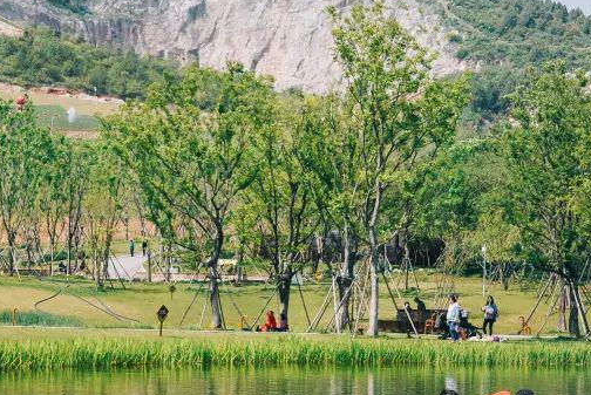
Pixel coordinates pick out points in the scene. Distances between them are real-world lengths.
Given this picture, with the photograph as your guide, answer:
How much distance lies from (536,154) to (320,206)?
965 centimetres

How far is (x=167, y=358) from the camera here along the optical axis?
43.2 metres

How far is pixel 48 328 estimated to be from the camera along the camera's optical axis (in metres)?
48.0

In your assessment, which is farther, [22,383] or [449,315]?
[449,315]

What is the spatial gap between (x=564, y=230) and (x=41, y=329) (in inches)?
910

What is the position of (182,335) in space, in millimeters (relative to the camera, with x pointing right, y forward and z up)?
(-3762, 47276, -4596)

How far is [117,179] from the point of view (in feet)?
259

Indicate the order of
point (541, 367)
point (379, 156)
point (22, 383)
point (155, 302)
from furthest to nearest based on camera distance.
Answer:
point (155, 302) → point (379, 156) → point (541, 367) → point (22, 383)

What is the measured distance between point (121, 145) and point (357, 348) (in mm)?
19429

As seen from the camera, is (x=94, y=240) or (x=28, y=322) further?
(x=94, y=240)

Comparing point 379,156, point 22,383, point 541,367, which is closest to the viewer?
point 22,383

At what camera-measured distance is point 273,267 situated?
2565 inches

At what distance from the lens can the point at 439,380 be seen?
41.6 metres

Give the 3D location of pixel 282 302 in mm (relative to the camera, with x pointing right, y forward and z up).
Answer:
(-567, 59409, -4396)

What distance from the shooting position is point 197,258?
65.4 m

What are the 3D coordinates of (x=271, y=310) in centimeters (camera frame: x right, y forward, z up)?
(-115, 6770, -534)

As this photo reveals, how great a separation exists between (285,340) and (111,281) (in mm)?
33178

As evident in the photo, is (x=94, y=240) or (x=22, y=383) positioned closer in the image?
(x=22, y=383)

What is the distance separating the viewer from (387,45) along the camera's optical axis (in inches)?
2166

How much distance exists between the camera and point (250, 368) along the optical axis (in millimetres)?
44175

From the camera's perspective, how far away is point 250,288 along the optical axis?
77.2m

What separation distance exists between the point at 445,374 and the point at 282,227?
28.6m

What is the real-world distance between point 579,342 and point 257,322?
13.7 meters
